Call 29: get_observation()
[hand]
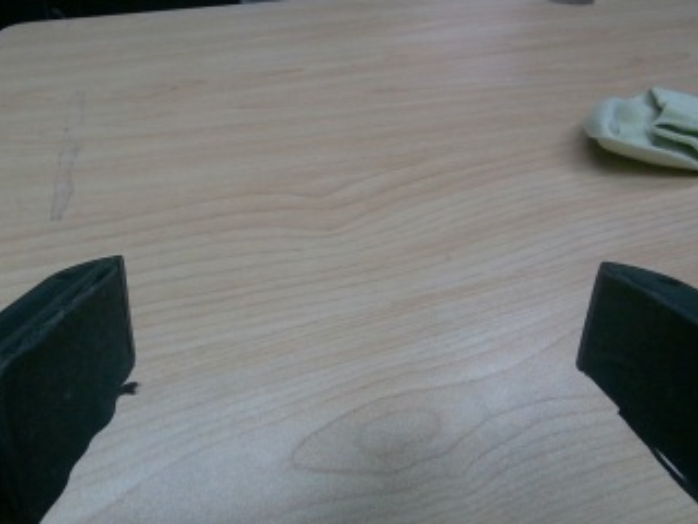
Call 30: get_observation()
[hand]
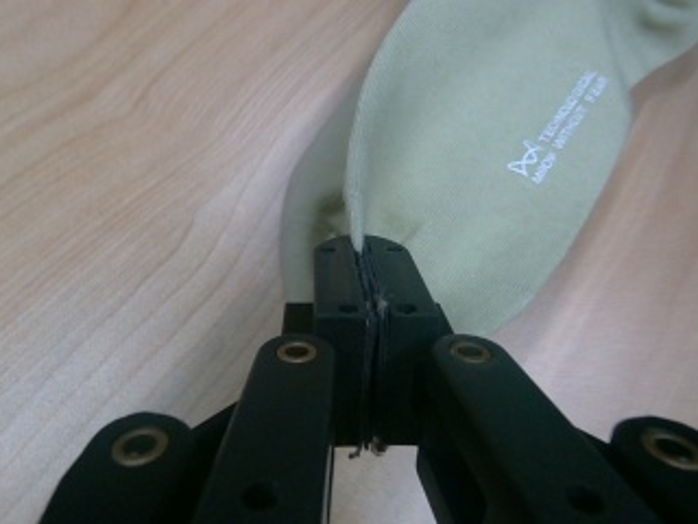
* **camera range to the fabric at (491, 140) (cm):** 13.7
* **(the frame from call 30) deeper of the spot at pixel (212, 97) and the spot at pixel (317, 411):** spot at pixel (212, 97)
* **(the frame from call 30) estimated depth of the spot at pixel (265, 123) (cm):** 17.1
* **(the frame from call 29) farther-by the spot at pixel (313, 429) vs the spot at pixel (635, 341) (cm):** 5.5
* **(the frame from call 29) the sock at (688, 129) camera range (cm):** 25.7
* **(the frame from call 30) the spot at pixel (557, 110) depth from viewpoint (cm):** 14.7
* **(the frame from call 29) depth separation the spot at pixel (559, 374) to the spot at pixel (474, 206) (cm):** 6.8
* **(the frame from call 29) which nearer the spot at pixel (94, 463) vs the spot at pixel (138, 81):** spot at pixel (94, 463)
